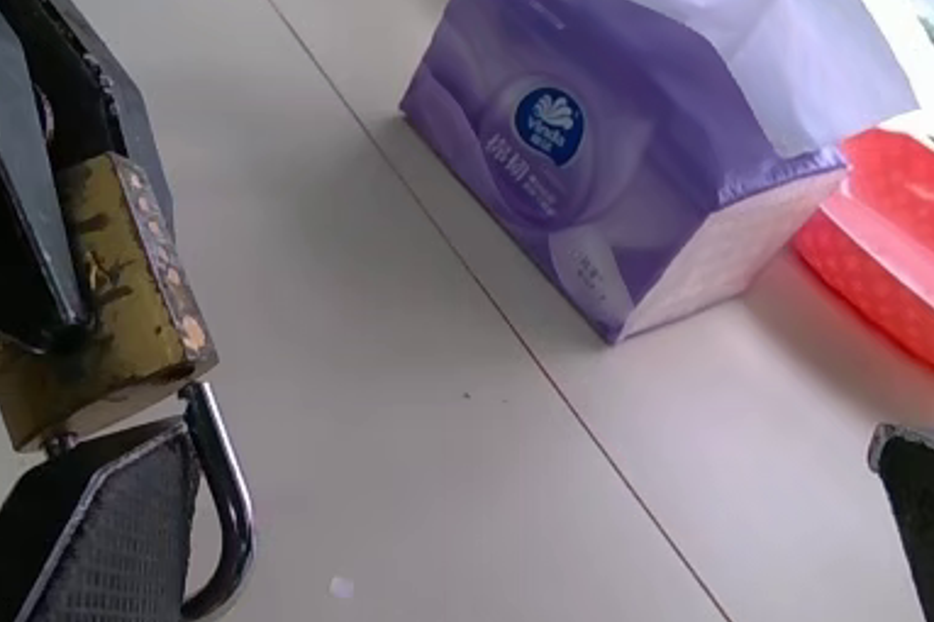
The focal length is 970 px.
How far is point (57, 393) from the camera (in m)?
0.108
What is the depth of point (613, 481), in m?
0.294
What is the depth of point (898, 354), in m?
0.420
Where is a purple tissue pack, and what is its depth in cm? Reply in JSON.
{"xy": [596, 123], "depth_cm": 31.9}
